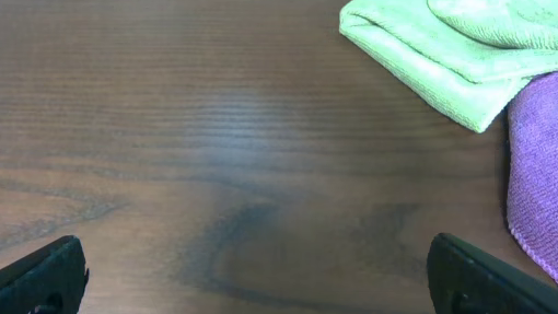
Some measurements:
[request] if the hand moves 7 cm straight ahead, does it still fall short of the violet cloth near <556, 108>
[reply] Yep
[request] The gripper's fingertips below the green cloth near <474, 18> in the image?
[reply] Yep
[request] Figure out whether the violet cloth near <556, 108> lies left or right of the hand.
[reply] right
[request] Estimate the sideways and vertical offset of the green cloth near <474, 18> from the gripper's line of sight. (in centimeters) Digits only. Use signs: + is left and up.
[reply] (-14.1, 4.5)
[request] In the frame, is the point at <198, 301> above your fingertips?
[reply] Nope
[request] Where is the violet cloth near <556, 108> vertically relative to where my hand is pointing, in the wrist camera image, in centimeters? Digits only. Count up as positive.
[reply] 0.5
